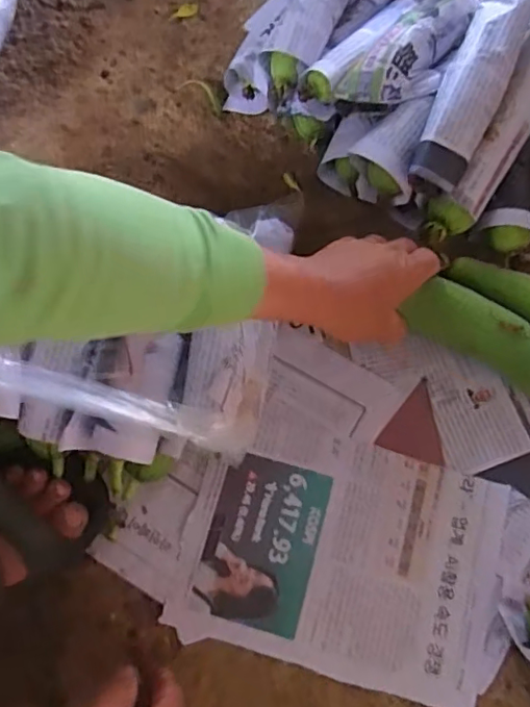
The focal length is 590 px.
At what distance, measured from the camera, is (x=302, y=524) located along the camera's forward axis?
53.2 cm

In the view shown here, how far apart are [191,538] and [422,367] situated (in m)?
0.266

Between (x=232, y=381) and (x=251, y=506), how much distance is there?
0.426ft

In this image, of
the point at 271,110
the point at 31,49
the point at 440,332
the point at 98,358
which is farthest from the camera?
the point at 31,49

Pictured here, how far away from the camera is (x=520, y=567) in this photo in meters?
0.521

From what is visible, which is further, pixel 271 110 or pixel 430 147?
pixel 271 110

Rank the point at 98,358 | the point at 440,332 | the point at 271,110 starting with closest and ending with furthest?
the point at 98,358 → the point at 440,332 → the point at 271,110

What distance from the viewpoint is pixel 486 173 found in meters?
0.530

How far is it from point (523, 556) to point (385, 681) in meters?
0.160

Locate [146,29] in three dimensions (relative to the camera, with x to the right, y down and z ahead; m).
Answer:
(-0.138, -0.377, 0.678)

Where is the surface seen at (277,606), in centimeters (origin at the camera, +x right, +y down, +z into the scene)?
(1.1, 21.9, 51.9)

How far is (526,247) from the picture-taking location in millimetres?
579

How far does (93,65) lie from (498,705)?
756mm

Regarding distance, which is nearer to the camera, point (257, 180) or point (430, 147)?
point (430, 147)

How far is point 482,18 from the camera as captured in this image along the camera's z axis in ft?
1.701

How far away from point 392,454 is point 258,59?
1.340 feet

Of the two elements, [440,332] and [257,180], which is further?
[257,180]

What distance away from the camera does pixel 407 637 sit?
51.1cm

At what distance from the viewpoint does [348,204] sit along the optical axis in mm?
606

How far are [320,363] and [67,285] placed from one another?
1.008 ft

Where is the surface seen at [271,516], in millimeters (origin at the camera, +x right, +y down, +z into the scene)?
(6, 146, 535)

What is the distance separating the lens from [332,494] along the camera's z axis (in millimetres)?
538

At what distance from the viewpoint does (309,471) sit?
1.787 ft
